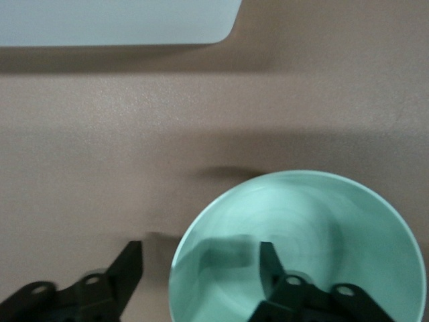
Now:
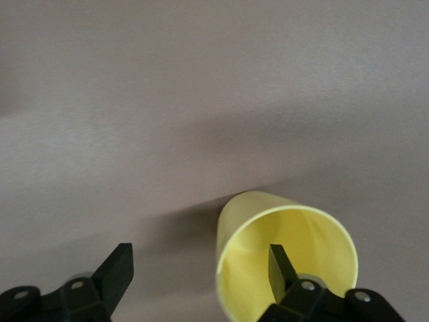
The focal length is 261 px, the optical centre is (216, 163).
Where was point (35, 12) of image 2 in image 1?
out of view
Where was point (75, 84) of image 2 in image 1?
[397, 57]
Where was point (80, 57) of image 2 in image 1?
[417, 24]
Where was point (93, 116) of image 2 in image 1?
[403, 102]
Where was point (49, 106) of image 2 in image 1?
[356, 77]
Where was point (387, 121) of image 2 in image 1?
out of view
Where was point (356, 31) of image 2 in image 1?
out of view
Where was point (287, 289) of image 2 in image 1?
on the gripper
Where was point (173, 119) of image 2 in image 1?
out of view
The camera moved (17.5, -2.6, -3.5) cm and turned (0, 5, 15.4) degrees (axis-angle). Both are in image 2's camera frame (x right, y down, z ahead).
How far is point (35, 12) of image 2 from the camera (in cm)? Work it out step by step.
Same point in image 1: out of view, so can't triangulate
Depth by eye ≈ 18.2 cm
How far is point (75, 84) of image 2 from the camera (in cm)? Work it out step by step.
Same point in image 1: (397, 57)
Lens distortion: small
With the camera's turn undone = (397, 57) rotated by (0, -5, -15.4) degrees = (333, 23)
Disparity in x = 333 − 75 = 258 px
Pixels from centre = 333 − 216 = 117 px
Depth = (focal length × move right − pixels from centre × move ahead) ÷ disparity = (261 × 17.5 − 117 × (-3.5)) ÷ 258 = (4567.5 − (-409.5)) ÷ 258 = 4977 ÷ 258 = 19.3 cm
